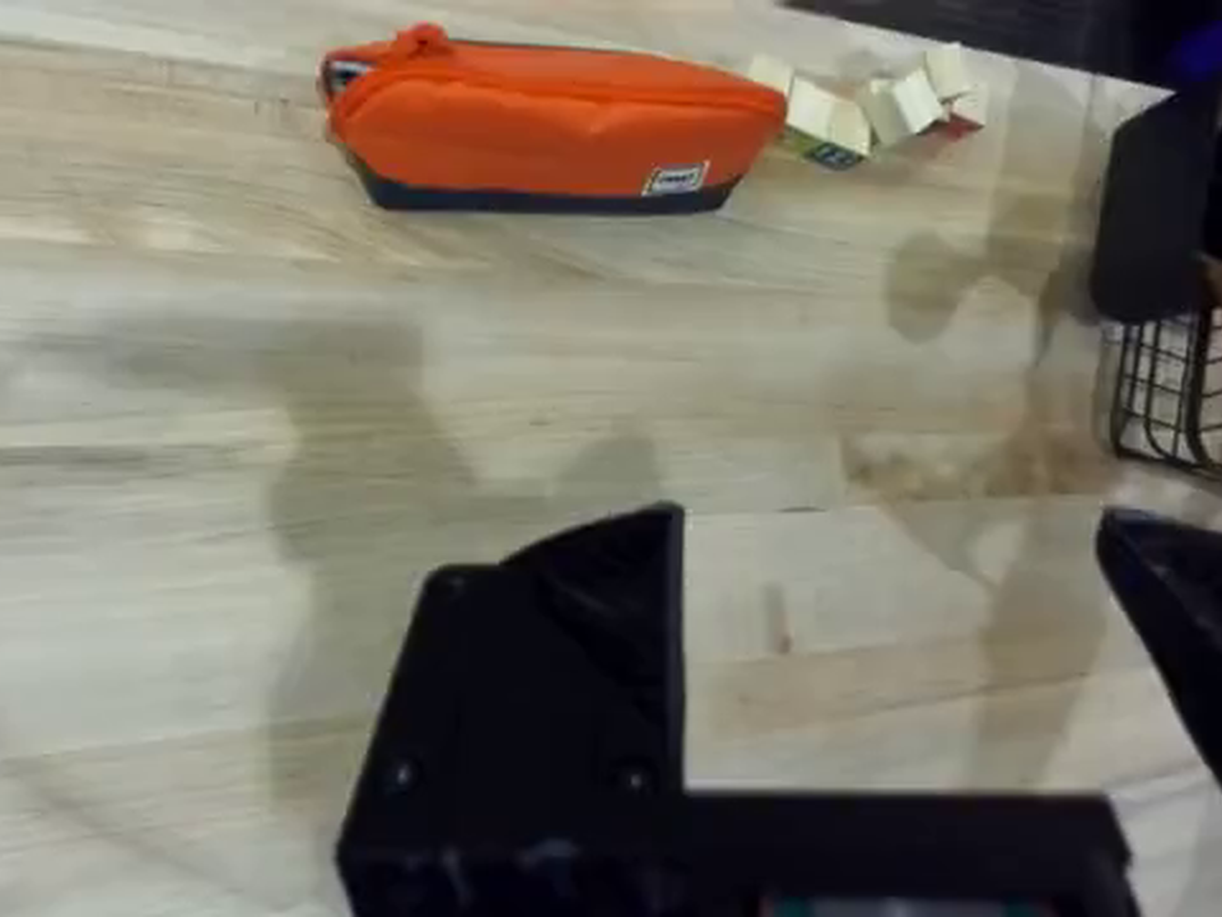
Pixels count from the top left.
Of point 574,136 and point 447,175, point 574,136 is higher.
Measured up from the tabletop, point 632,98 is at 9.4 cm.
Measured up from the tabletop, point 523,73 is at 9.0 cm.
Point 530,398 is 0.0 cm above the tabletop.
